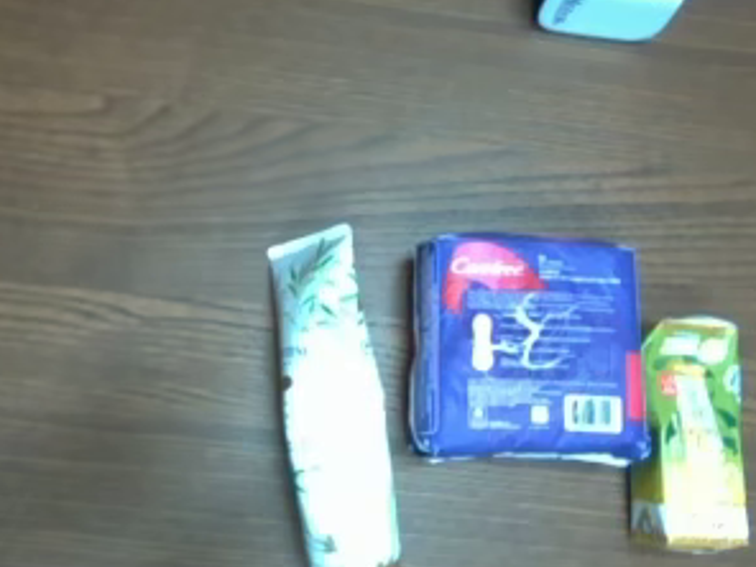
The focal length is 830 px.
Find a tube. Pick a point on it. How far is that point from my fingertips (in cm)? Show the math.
Where the fingertips would meet: pixel (362, 512), depth ~ 9.5 cm
Tube: pixel (328, 361), depth ~ 44.8 cm
Ahead = object depth - fingertip depth = 44.8 - 9.5 = 35.3 cm
Right of the fingertips ~ -2.2 cm
Down from the fingertips ~ 4.3 cm
Distance = sqrt(ahead**2 + right**2 + down**2) = sqrt(35.3**2 + (-2.2)**2 + 4.3**2) = 35.6 cm
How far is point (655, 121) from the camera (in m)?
0.575
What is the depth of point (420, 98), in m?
0.551
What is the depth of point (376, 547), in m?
0.437
